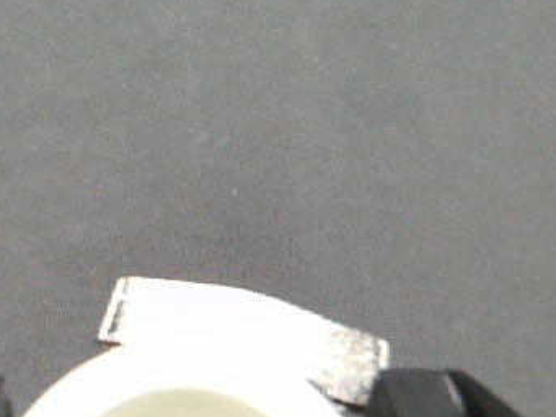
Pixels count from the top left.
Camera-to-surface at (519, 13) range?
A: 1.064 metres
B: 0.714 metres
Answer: B
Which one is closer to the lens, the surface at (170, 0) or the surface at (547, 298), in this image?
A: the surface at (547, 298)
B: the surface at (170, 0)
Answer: A
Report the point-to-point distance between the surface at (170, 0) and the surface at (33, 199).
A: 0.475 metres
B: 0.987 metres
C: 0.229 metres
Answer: C
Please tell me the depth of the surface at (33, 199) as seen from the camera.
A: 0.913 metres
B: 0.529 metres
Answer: B
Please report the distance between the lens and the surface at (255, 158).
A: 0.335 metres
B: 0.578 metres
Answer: B
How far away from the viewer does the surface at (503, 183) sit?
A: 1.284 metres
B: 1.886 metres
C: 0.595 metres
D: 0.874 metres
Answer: C
